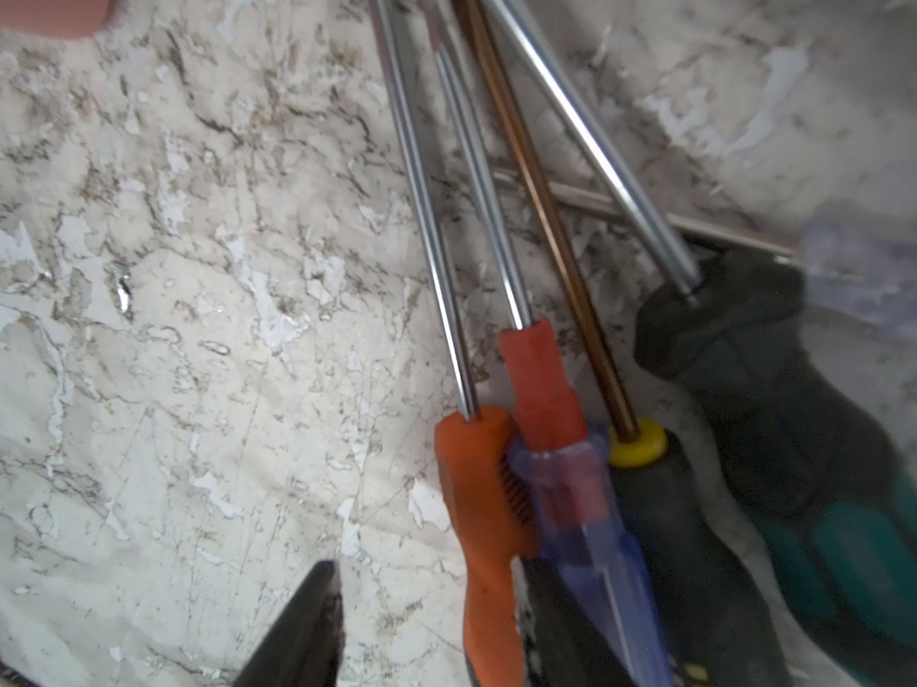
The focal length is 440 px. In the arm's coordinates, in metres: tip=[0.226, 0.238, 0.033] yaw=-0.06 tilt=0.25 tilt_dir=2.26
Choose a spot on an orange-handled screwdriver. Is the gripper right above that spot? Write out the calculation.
Orange-handled screwdriver: pixel (474, 493)
Spot straight below the gripper: (437, 510)
Gap right in the picture ≈ 0.010 m
Gap up in the picture ≈ 0.019 m
Picture right, in the arm's axes = (cos(yaw), sin(yaw)) = (cos(-0.06), sin(-0.06)) = (0.998, -0.060)
Picture up, in the arm's axes = (-sin(yaw), cos(yaw)) = (0.060, 0.998)
Move = gap right × picture right + gap up × picture up = 0.010 × (0.998, -0.060) + 0.019 × (0.060, 0.998) = (0.011, 0.018) m
New position = tip + move = (0.226, 0.238) + (0.011, 0.018) = (0.237, 0.256) m
Length of the move = √(0.011² + 0.018²) = 0.021 m
Lined up (within 0.02 m)? 0.021 ≥ 0.02, so no
